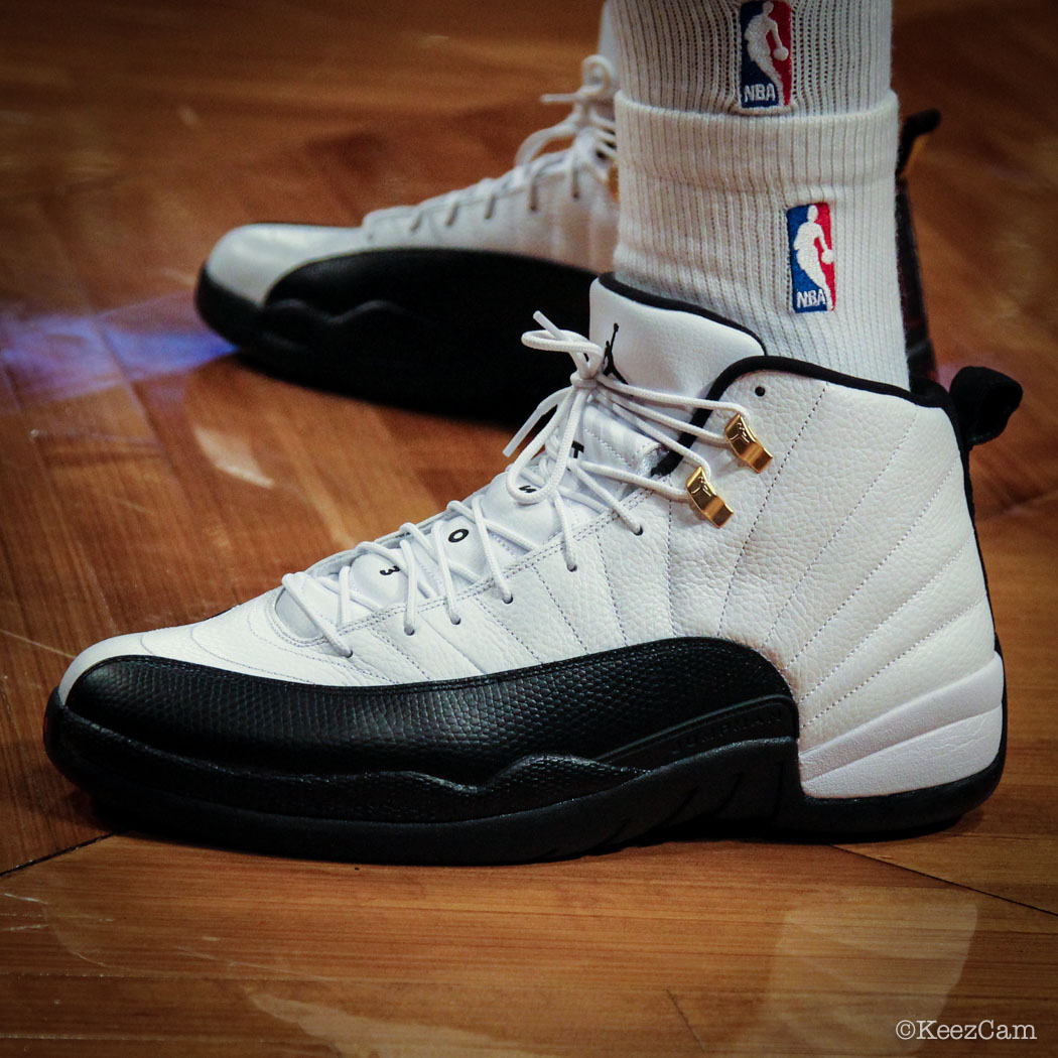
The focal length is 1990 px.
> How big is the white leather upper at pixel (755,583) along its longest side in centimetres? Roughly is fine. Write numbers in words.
thirty-one centimetres
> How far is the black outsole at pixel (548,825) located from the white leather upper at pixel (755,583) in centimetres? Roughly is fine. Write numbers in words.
eleven centimetres
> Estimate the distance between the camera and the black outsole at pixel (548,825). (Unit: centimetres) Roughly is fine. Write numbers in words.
sixty-eight centimetres
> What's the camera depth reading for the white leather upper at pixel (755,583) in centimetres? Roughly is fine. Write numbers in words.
sixty-seven centimetres
